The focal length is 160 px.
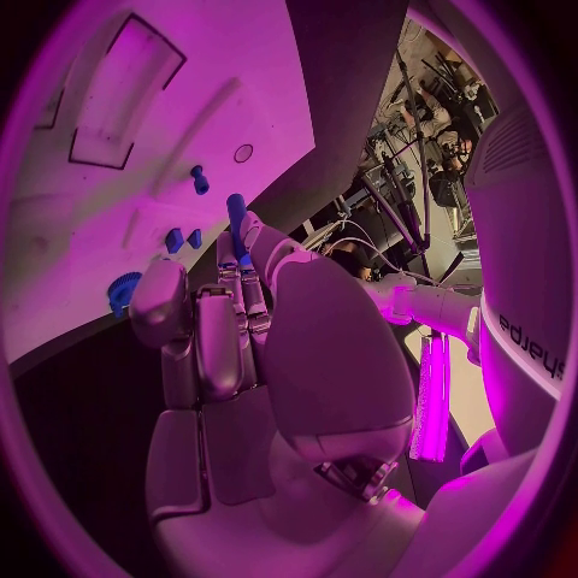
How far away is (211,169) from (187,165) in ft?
0.091

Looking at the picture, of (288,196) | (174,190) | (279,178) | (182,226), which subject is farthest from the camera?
(288,196)

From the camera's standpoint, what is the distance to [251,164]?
0.172m

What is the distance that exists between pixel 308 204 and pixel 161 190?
425 millimetres

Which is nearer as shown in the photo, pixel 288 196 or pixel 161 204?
pixel 161 204

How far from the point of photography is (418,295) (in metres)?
0.350

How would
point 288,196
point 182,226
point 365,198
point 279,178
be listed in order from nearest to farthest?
point 182,226 < point 279,178 < point 288,196 < point 365,198

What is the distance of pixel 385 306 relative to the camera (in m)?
0.387

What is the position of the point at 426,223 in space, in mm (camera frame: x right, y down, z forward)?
(571, -210, 485)

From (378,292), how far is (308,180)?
0.286m

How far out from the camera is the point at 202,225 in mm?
215

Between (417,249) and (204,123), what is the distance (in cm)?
76.9

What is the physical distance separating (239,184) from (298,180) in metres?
0.148

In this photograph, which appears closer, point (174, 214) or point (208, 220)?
point (174, 214)

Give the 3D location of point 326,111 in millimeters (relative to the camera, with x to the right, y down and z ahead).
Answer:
(54, -184, 158)

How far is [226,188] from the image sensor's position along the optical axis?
182mm

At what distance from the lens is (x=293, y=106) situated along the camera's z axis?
129 mm

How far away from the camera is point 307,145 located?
206 millimetres

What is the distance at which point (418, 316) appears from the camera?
13.79 inches

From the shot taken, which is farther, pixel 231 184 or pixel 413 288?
pixel 413 288

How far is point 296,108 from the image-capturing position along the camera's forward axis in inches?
5.27

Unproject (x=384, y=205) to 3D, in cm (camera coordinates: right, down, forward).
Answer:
(39.4, -26.4, 53.9)

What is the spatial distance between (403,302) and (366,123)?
0.359m
